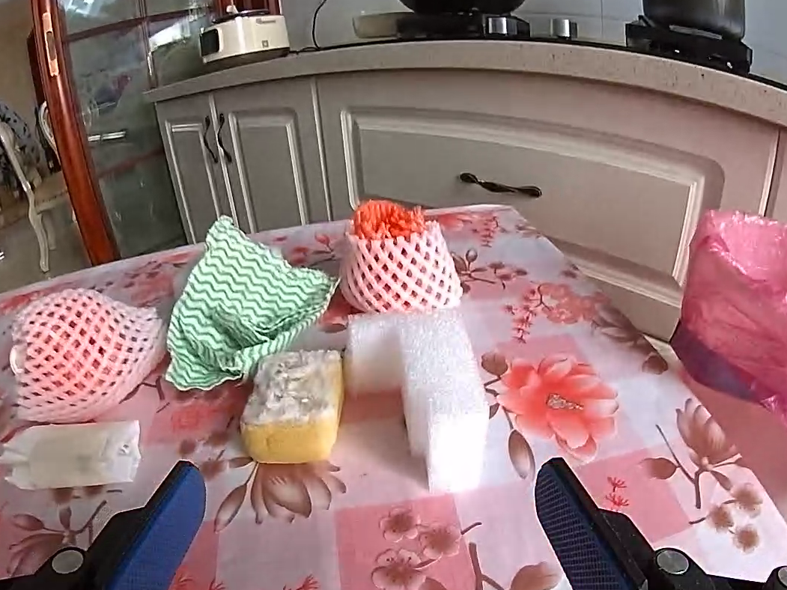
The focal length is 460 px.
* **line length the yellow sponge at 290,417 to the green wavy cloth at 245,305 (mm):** 111
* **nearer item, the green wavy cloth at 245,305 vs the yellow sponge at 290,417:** yellow sponge
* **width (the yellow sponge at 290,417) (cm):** 5.1
